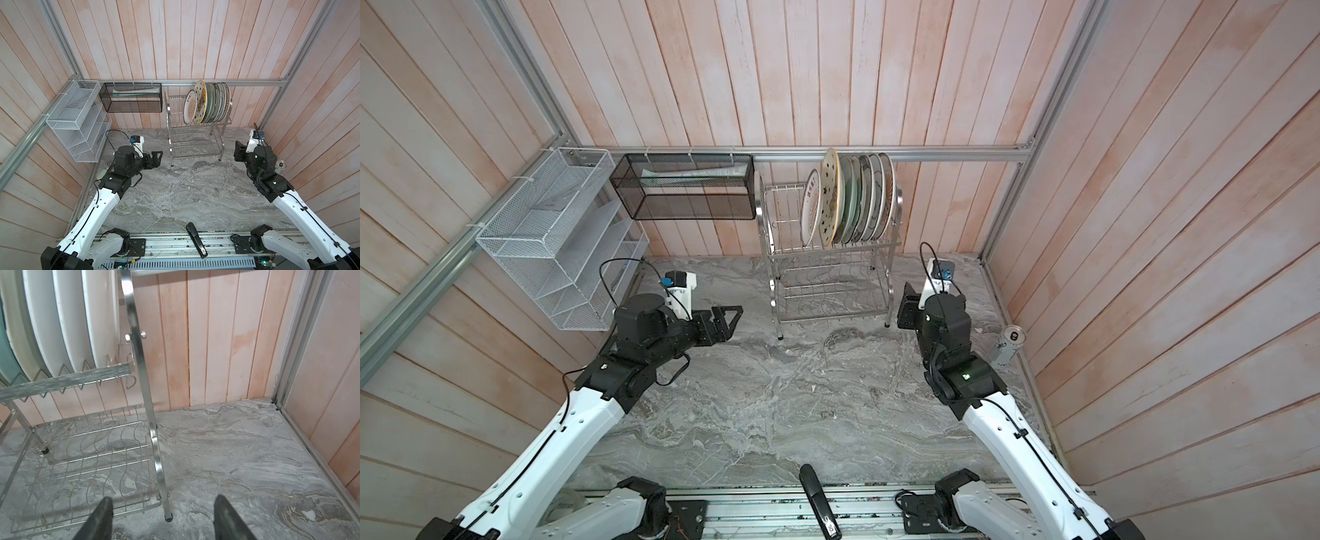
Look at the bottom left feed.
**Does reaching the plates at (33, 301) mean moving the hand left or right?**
Left.

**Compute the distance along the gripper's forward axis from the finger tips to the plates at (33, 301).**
12 centimetres.

